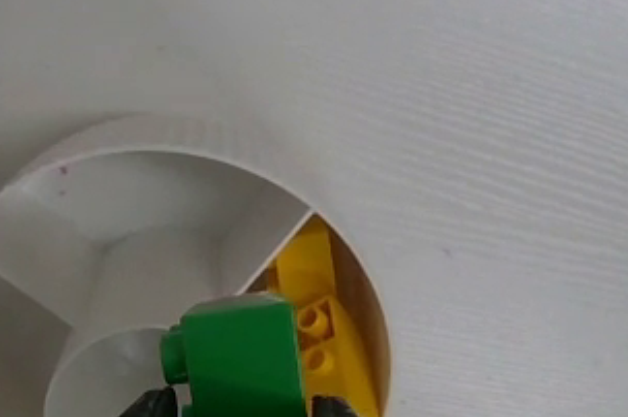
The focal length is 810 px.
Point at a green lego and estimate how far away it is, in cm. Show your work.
Location: (230, 349)
Opposite edges: (194, 400), (302, 386)
Size in the image = sqrt((302 - 194)**2 + (400 - 386)**2) = 109 px
True size ~ 2.0 cm
Distance = focal length * true size / size in the image = 810 * 2.0 / 109 = 14.9 cm
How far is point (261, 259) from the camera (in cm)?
24.5
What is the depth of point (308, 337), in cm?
26.6
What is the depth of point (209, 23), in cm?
30.1
